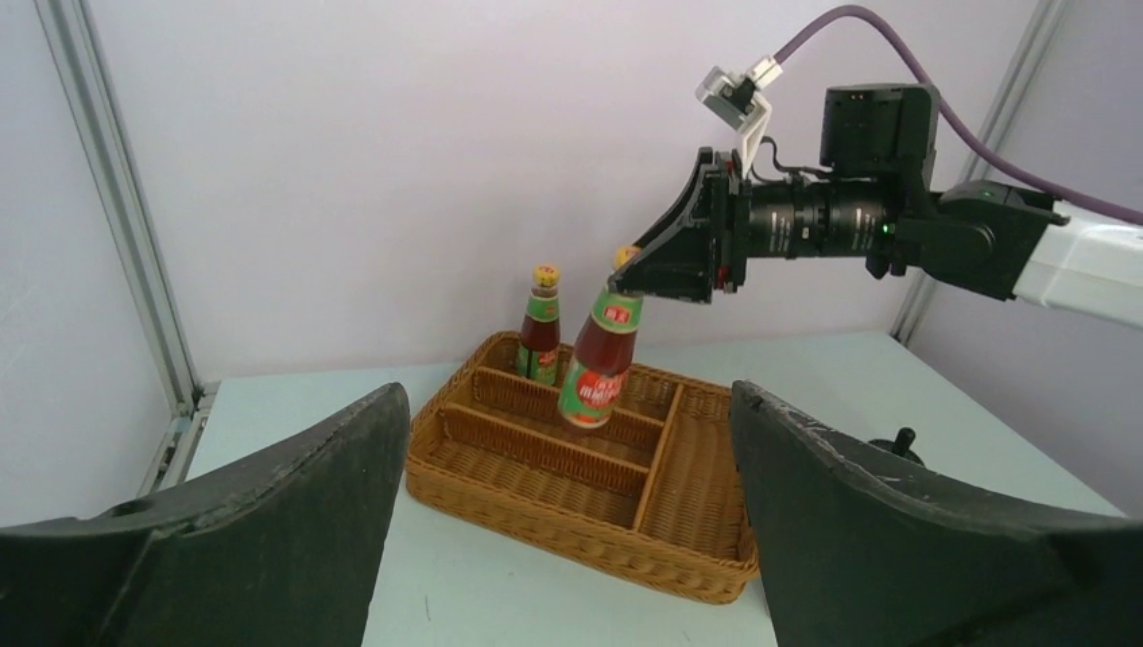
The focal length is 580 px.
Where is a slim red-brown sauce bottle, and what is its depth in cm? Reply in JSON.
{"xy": [605, 343], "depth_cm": 49.3}
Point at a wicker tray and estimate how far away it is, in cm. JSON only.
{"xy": [620, 499], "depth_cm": 65.3}
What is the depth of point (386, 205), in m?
0.726
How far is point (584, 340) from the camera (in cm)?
50.6
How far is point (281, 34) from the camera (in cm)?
60.3
